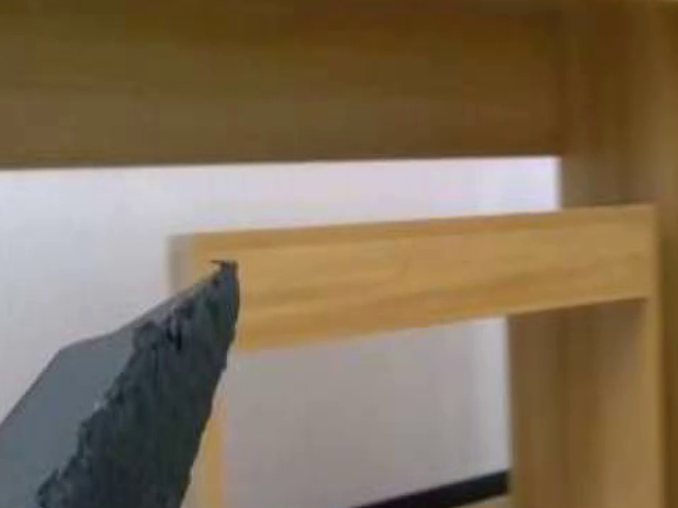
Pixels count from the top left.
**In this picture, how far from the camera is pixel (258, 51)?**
about 95.2 centimeters

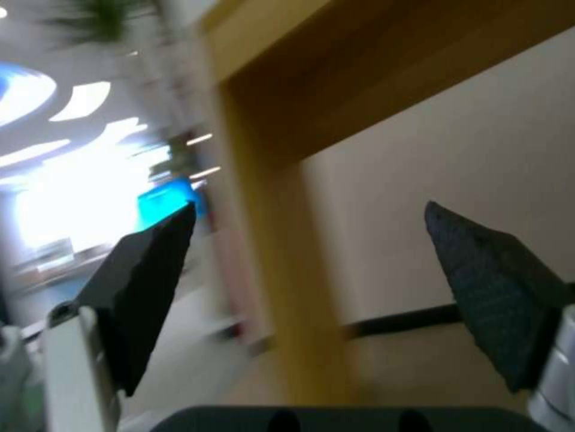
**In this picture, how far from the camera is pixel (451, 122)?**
about 87.7 centimeters

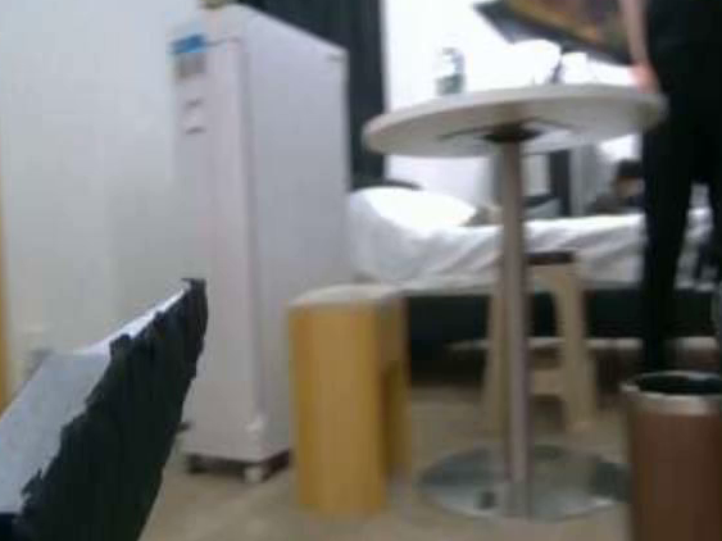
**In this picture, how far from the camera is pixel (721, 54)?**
about 160.2 centimeters

